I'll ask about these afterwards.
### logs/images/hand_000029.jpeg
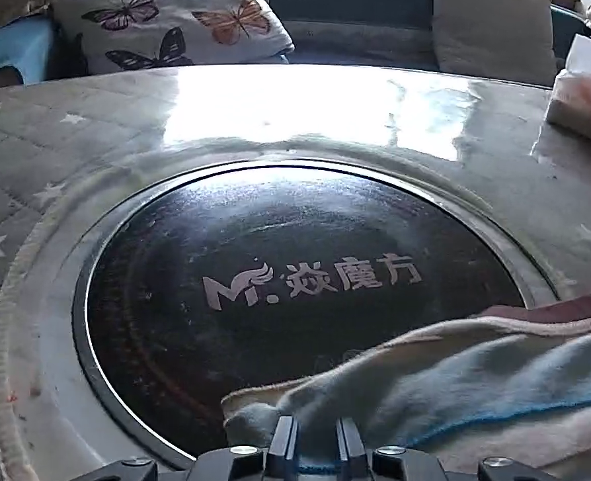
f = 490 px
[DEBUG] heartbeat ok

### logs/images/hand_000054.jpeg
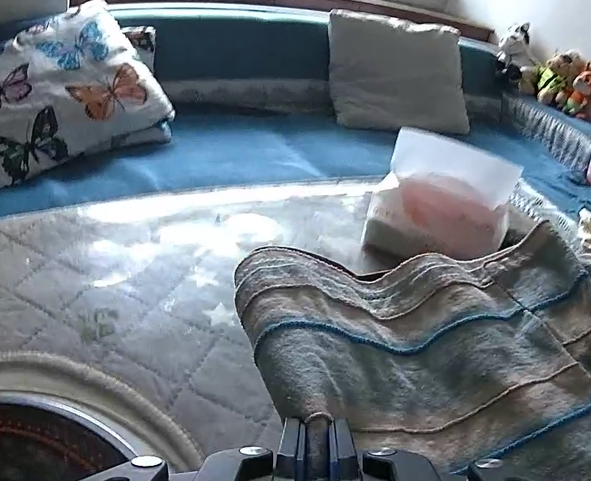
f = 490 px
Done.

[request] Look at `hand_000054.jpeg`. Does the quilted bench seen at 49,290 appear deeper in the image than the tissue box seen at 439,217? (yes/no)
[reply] no
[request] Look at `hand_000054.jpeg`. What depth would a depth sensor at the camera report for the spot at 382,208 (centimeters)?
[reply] ~43.9 centimeters
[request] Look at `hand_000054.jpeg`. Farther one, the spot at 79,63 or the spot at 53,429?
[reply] the spot at 79,63
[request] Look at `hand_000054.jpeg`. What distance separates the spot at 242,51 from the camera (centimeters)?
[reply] ~171.2 centimeters
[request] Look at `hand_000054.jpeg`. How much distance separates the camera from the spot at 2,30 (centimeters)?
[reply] ~137.1 centimeters
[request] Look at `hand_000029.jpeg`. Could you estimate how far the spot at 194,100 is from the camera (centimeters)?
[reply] ~41.7 centimeters
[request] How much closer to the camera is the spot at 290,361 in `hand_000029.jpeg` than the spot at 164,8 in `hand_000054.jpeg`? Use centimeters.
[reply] 144.7 centimeters
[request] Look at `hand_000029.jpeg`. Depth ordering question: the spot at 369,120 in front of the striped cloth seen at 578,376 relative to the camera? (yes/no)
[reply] no
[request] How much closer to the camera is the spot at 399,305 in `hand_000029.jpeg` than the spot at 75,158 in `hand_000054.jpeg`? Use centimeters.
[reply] 105.1 centimeters
